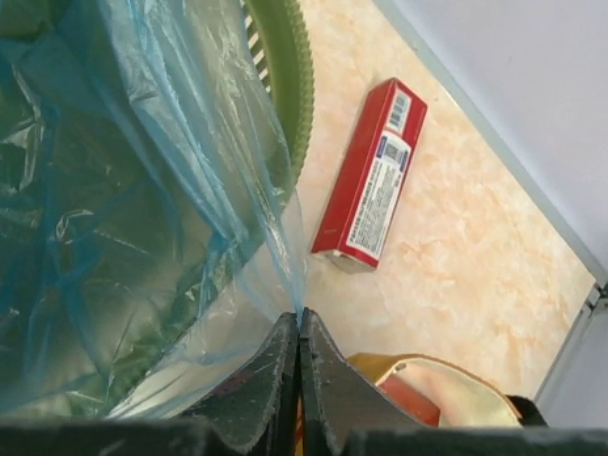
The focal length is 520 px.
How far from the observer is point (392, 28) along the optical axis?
56.5 cm

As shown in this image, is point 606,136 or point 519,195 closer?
point 606,136

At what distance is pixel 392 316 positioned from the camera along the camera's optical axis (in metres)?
0.510

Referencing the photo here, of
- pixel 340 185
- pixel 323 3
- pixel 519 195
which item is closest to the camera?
pixel 340 185

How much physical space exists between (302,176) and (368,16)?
199 millimetres

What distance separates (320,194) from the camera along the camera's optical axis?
496mm

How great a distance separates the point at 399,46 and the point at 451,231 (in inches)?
8.23

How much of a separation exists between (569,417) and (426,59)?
0.458 meters

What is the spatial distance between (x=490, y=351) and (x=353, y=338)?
0.578 ft

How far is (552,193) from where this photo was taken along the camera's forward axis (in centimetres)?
63.3

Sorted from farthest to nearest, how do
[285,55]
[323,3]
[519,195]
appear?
1. [519,195]
2. [323,3]
3. [285,55]

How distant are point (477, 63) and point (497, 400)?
0.441 m

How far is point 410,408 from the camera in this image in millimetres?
289

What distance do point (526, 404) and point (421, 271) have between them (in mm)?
291

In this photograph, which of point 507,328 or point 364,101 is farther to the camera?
point 507,328

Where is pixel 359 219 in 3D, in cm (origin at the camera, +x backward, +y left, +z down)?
(-45.2, -4.9, -0.7)

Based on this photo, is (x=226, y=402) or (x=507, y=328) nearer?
(x=226, y=402)

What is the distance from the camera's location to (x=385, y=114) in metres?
0.488

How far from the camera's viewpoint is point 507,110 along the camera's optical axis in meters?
0.596

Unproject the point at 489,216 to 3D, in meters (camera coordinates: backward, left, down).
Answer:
(-0.585, -0.212, -0.013)

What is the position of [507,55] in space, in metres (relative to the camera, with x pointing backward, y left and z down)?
(-0.547, -0.216, -0.183)

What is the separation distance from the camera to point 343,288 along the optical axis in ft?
1.615

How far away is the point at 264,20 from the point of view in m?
0.172
